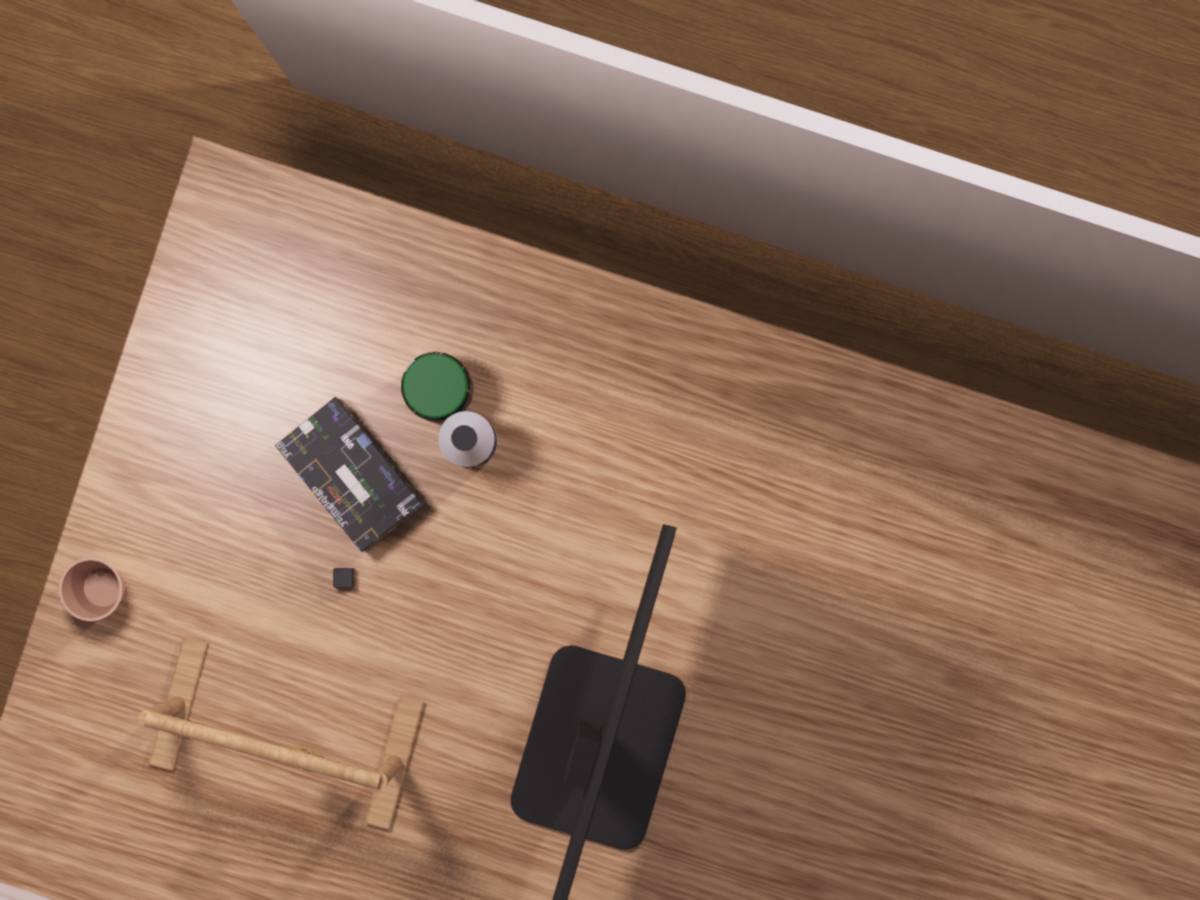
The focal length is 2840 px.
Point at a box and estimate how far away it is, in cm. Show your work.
Location: (349, 474)
Opposite edges: (305, 420), (392, 527)
Span in pixels = sqrt((392 - 305)^2 + (527 - 420)^2) = 138 px
Physical span: about 16.5 cm
Depth = focal length * physical span / span in pixels = 2840 * 16.5 / 138 = 339.6 cm
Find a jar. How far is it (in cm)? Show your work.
Location: (436, 386)
Opposite edges: (405, 402), (467, 370)
Span in pixels = sqrt((467 - 405)^2 + (402 - 370)^2) = 70 px
Physical span: about 8.2 cm
Depth = focal length * physical span / span in pixels = 2840 * 8.2 / 70 = 332.7 cm
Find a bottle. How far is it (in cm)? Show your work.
Location: (468, 440)
Opposite edges: (447, 419), (488, 461)
Span in pixels = sqrt((488 - 447)^2 + (461 - 419)^2) = 59 px
Physical span: about 6.9 cm
Depth = focal length * physical span / span in pixels = 2840 * 6.9 / 59 = 332.1 cm
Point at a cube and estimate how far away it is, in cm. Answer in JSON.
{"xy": [343, 577], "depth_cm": 343.0}
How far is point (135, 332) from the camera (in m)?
3.46
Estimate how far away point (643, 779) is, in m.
3.44
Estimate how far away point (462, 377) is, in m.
3.35
